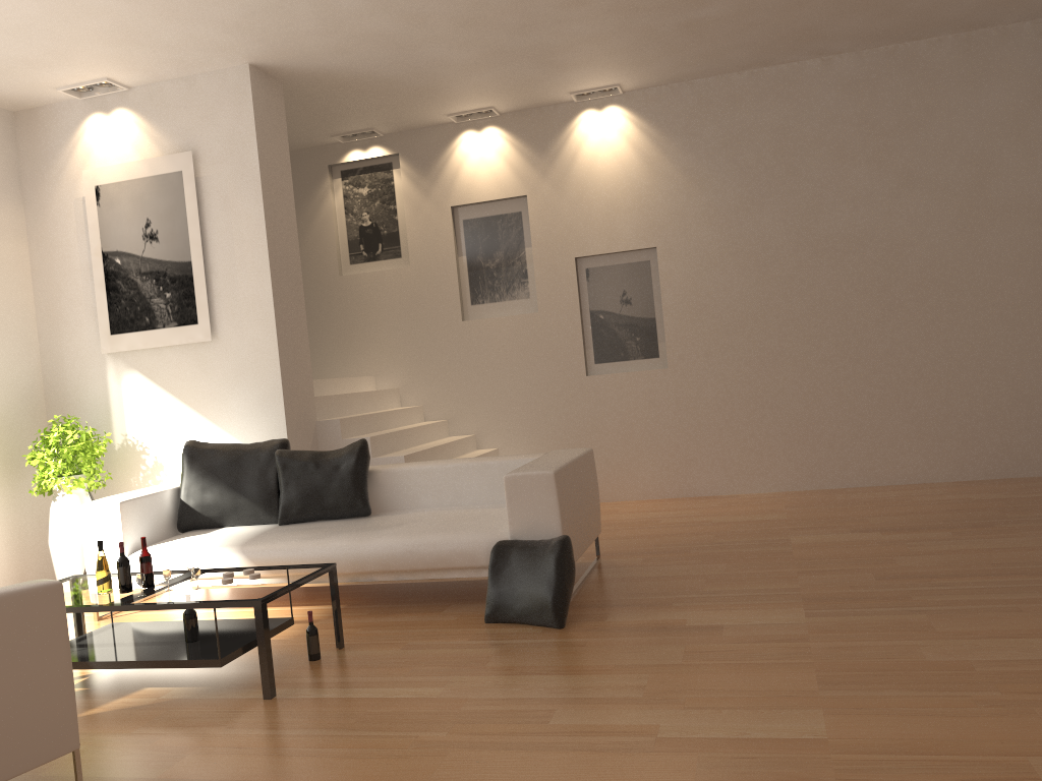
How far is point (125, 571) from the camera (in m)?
4.268
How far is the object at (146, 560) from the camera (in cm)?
437.3
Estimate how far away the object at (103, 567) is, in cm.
431.9
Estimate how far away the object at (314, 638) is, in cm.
435.4
